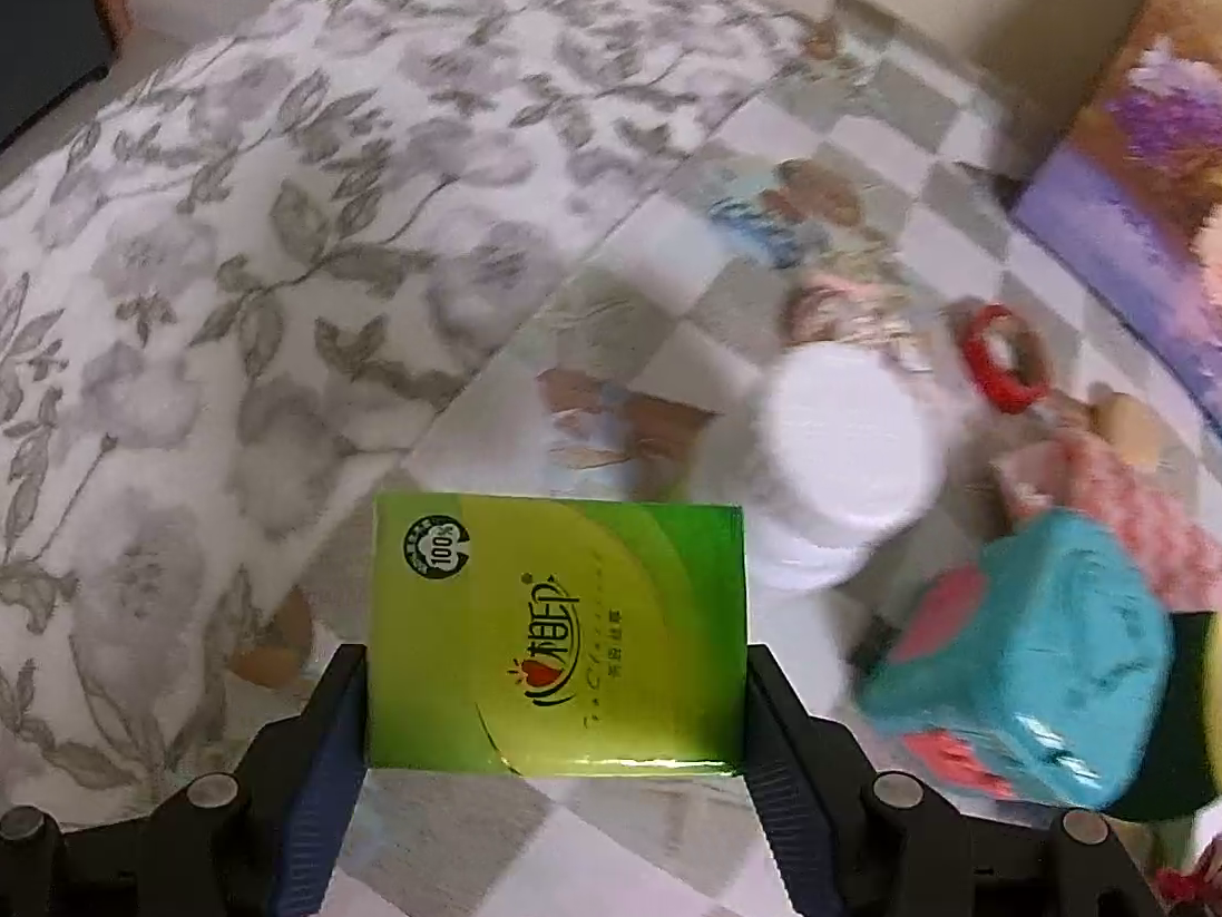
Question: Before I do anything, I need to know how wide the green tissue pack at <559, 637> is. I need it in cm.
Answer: Maybe 6.1 cm.

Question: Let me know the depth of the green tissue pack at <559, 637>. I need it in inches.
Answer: Around 4.2 in.

